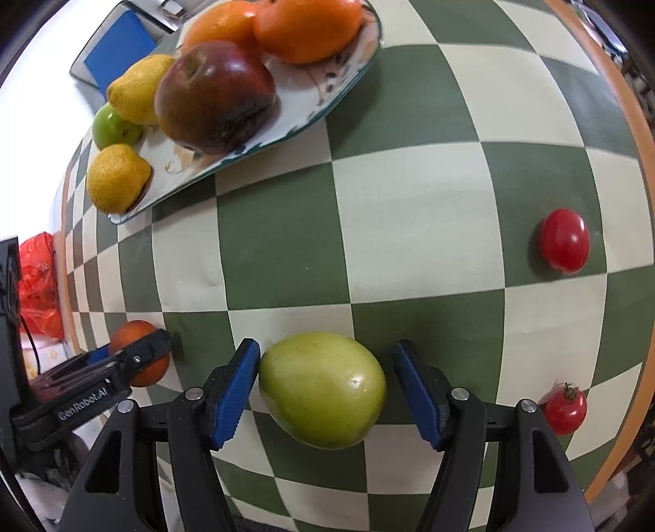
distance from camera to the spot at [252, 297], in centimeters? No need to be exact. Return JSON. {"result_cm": 14}
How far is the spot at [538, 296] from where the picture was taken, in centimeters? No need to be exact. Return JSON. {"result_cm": 9}
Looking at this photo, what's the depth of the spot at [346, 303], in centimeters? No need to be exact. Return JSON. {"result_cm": 12}
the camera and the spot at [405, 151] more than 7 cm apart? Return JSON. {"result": true}
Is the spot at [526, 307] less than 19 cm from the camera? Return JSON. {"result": true}
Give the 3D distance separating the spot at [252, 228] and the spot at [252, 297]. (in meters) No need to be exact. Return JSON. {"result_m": 0.04}
